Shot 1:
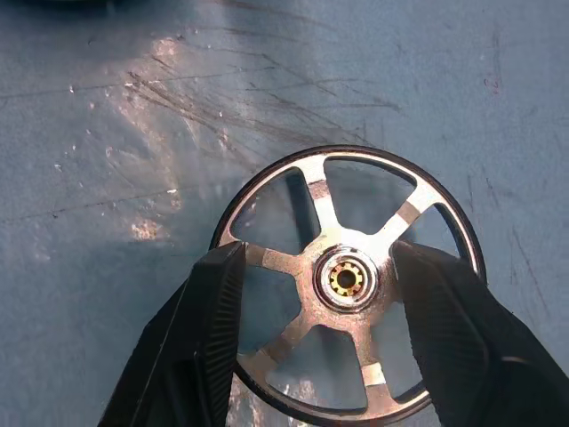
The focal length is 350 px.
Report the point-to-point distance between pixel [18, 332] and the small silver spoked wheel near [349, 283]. 10.4 centimetres
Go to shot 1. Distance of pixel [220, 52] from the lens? 12.6 centimetres
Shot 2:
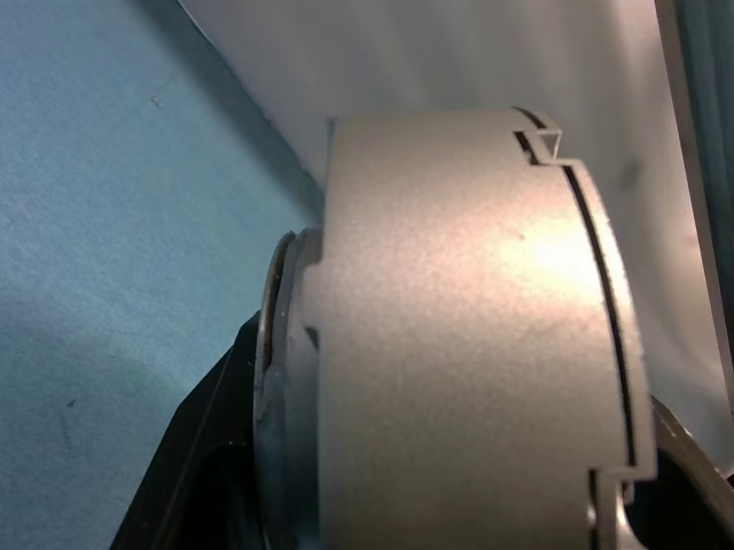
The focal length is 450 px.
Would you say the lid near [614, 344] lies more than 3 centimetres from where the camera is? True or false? True
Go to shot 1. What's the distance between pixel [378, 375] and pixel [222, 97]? 10.4 centimetres
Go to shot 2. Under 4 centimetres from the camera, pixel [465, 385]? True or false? False
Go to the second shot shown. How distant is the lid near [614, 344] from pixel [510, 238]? 1.9 centimetres
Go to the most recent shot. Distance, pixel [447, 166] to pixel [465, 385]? 3.2 centimetres
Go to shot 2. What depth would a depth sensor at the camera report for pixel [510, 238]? 6.3 centimetres
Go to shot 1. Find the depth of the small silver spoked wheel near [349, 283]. 9.9 centimetres
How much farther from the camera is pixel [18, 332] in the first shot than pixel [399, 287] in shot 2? 4.4 centimetres
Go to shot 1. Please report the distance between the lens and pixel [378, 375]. 9.5 centimetres
